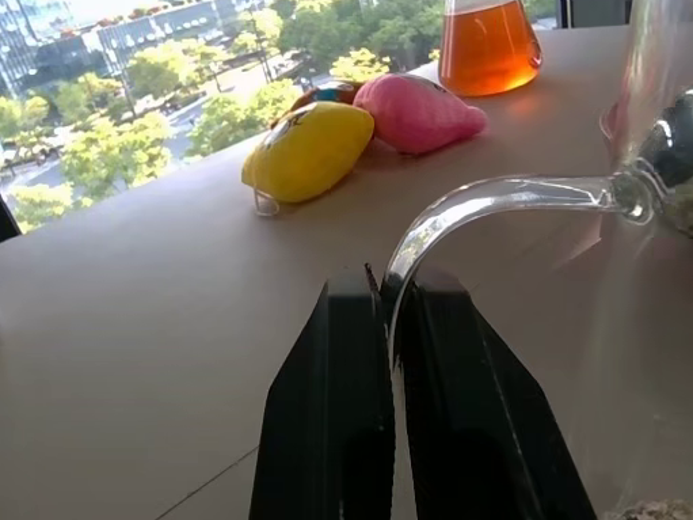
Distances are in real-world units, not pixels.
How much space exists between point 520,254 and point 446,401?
0.717ft

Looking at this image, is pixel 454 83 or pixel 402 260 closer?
pixel 402 260

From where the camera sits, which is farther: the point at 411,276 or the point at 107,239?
the point at 107,239

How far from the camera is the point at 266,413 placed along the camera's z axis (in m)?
0.068

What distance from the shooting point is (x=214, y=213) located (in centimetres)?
44.7

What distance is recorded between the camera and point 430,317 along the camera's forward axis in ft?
0.252

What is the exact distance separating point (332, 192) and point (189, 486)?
10.39 inches

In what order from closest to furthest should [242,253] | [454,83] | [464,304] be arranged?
[464,304], [242,253], [454,83]

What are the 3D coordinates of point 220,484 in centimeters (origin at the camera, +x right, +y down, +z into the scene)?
(-4.7, 8.4, 20.5)

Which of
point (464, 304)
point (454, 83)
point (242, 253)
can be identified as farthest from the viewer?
point (454, 83)

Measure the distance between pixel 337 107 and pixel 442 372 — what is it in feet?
1.194

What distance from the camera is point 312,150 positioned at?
39.8cm

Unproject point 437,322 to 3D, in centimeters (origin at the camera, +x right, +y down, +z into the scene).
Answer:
(1.3, 0.9, 7.6)

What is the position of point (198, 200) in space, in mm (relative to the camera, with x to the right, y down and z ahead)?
(-132, -54, 484)

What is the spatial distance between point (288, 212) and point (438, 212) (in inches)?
13.02

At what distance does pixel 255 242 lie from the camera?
0.382 metres

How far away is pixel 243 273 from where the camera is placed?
34.6 centimetres

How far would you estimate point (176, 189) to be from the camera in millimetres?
529

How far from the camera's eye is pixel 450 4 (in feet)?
1.681

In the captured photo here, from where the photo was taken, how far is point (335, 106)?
16.10 inches

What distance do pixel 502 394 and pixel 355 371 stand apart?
1.8cm

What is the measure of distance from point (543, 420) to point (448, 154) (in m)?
0.391

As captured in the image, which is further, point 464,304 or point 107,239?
point 107,239
